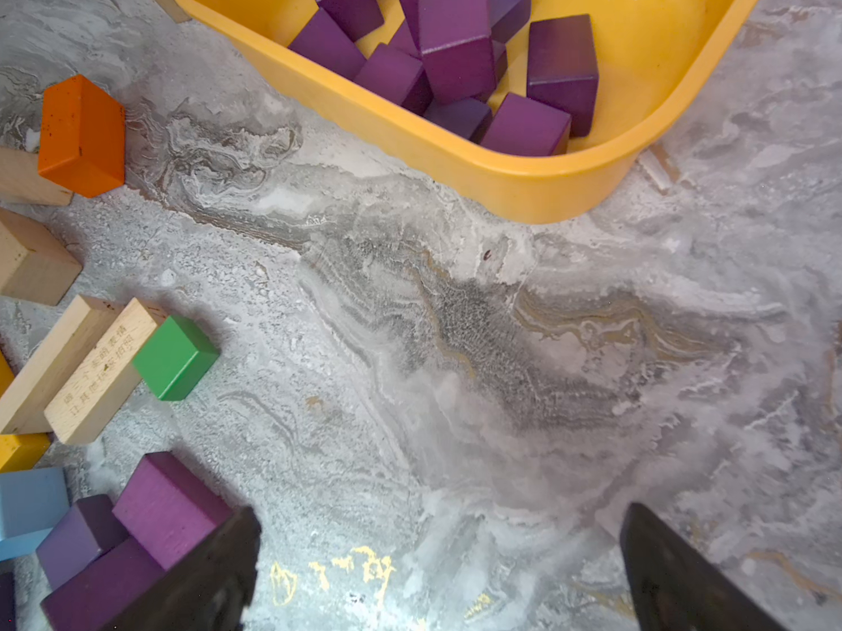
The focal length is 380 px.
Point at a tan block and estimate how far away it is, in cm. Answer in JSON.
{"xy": [24, 264], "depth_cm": 21.4}
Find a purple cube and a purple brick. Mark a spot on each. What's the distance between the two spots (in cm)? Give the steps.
Purple cube: at (563, 66), depth ≈ 16.7 cm
Purple brick: at (394, 73), depth ≈ 17.8 cm
Gap in the image plane ≈ 7.5 cm
Depth gap = 17.8 - 16.7 = 1.1 cm
Straight-line distance = √(gap in the image plane² + depth gap²) = √(7.5² + 1.1²) = 7.6 cm
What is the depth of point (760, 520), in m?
0.14
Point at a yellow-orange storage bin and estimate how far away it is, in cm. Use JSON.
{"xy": [665, 24], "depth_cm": 18.2}
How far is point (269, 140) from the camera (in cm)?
22.8
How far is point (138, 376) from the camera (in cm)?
20.9
